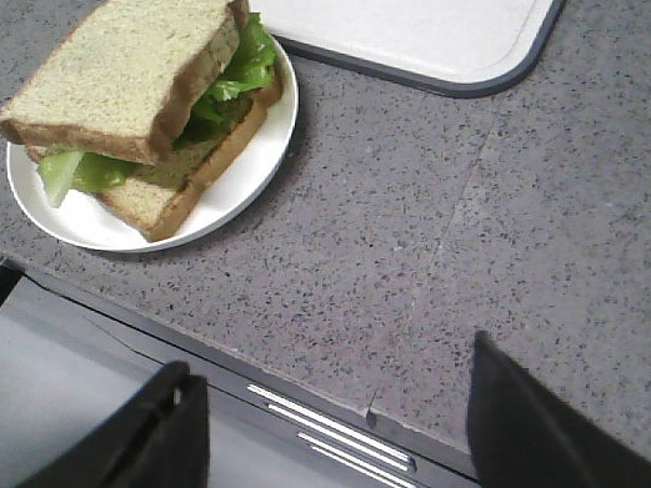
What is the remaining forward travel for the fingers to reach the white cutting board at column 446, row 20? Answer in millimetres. Roughly 324 mm.
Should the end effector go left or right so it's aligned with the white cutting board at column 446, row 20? Right.
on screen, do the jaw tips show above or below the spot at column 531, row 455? Above.
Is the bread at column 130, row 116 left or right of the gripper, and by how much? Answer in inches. Left by 4.0 in.
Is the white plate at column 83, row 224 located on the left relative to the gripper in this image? Yep.
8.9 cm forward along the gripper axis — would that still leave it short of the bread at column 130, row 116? Yep.
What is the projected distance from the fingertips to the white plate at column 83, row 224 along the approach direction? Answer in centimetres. Roughly 24.7 cm.
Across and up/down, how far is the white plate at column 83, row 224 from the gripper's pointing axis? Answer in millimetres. Left by 147 mm, then down by 53 mm.
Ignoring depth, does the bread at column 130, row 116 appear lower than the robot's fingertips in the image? Nope.
